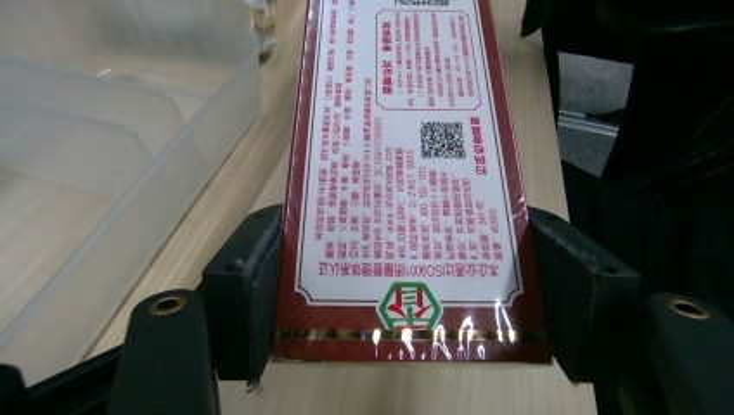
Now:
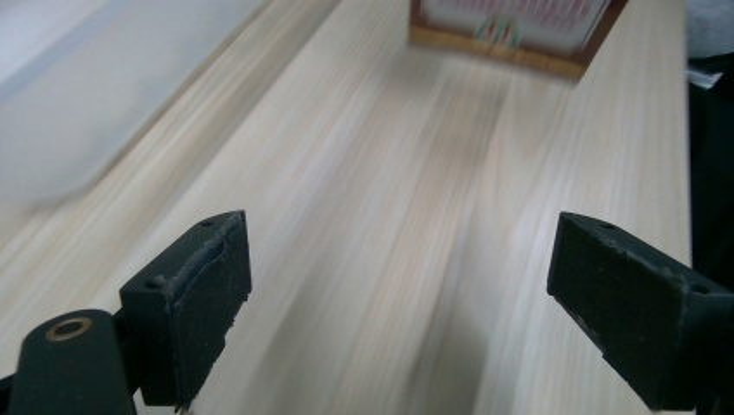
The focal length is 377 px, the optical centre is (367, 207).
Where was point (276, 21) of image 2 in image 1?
[222, 191]
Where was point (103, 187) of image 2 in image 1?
hidden
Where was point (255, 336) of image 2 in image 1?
out of view
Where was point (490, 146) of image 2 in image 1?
hidden
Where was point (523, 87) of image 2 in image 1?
hidden
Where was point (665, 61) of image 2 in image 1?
[547, 179]
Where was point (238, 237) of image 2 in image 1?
on the gripper
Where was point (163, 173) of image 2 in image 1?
hidden
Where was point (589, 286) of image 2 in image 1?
on the gripper
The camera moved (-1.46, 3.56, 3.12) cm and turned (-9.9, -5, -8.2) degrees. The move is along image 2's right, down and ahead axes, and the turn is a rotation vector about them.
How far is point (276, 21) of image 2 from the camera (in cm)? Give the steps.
In image 1: (222, 191)
Lens distortion: small
Without the rotation = (222, 191) rotated by (9.9, 5, 8.2) degrees = (264, 108)
Parallax in y = 108 - 21 = 87 px
Pixels from centre = 108 - 207 = -99 px
Depth = (focal length * move down - pixels from centre * move ahead) / parallax = (377 * 3.56 - (-99) * 3.12) / 87 = (1342.12 - (-308.88)) / 87 = 1651 / 87 = 19.0 cm
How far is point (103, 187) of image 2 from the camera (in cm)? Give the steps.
In image 1: hidden, so can't triangulate
Depth ≈ 13.8 cm
